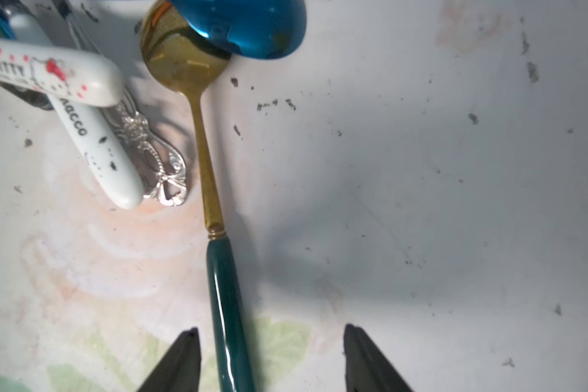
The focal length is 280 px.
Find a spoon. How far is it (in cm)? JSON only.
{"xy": [183, 61], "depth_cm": 11.5}
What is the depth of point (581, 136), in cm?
12.7
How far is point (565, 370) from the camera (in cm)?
13.0
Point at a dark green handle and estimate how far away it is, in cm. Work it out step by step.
Position in the image: (236, 384)
Edge pixels: (213, 334), (243, 329)
Size in the image = √((243 − 213)² + (334 − 329)²) = 30 px
Physical size ≈ 1.3 cm
Distance from the camera = focal length × physical size / size in the image = 280 × 1.3 / 30 = 12.1 cm
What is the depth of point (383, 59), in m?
0.126
